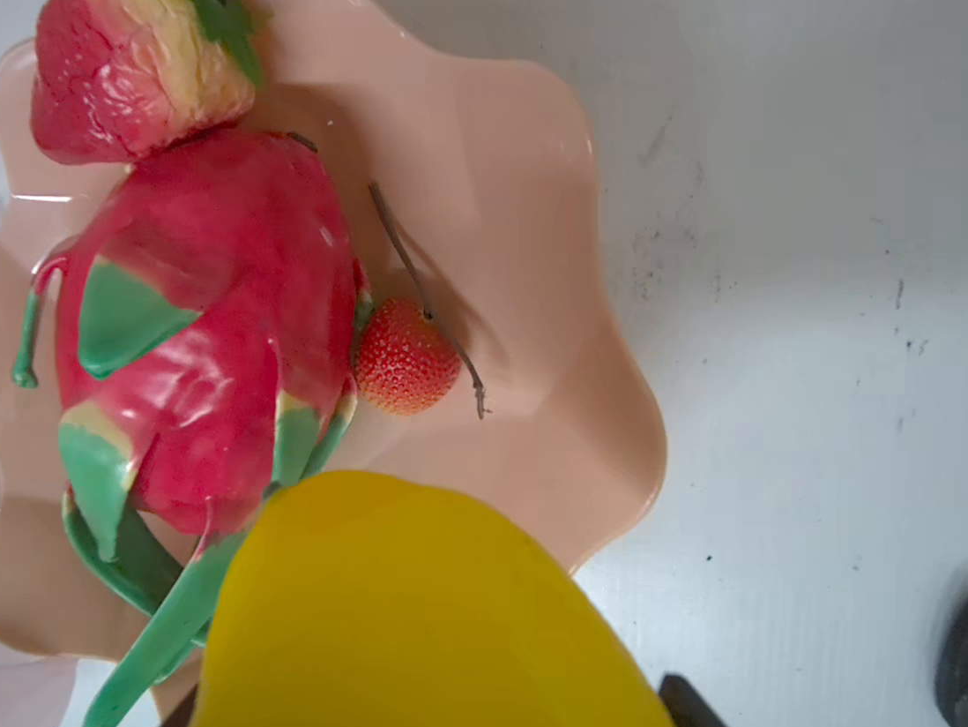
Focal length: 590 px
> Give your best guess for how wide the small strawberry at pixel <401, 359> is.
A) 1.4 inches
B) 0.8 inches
A
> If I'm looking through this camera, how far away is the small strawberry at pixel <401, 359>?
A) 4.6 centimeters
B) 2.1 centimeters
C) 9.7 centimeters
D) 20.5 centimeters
D
